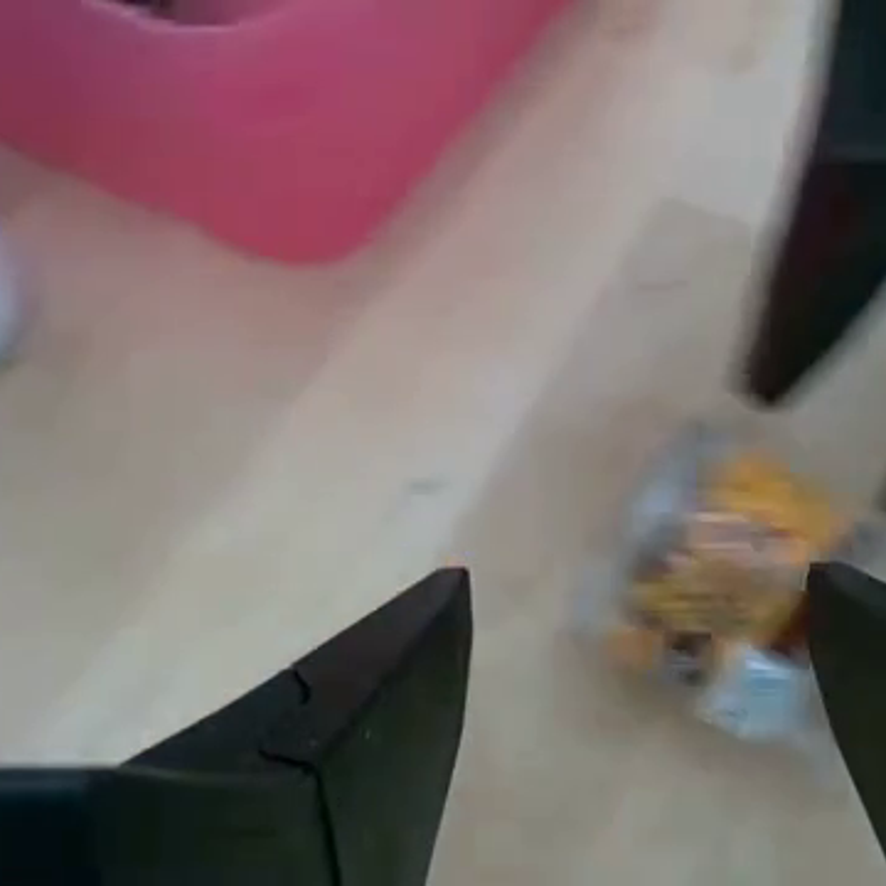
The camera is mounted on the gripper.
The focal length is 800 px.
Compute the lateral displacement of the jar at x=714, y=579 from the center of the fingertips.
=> Right: 1.3 centimetres.
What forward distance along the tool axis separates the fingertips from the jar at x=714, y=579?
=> ~0.7 centimetres.
